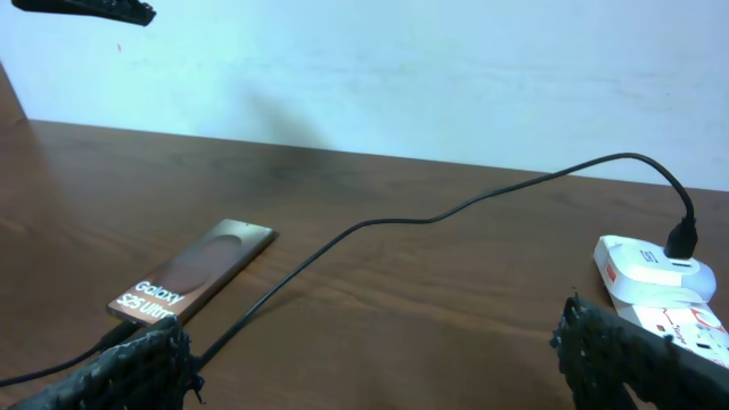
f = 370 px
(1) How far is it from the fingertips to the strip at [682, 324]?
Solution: 31.0 cm.
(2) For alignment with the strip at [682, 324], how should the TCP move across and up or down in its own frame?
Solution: Right: 24.3 cm, down: 12.7 cm.
